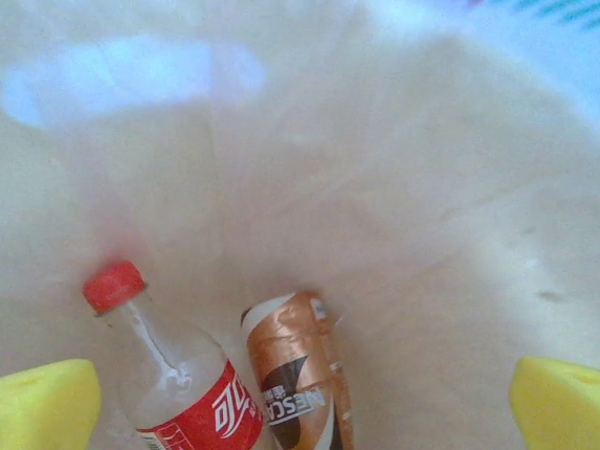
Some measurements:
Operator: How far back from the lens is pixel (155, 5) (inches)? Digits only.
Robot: 4.8
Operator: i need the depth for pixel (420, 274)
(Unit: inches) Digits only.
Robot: 7.2
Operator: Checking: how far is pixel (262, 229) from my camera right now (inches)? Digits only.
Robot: 9.1
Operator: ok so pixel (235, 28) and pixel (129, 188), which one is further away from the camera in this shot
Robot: pixel (129, 188)
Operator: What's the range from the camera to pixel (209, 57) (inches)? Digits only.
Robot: 5.4
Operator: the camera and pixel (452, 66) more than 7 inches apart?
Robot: No
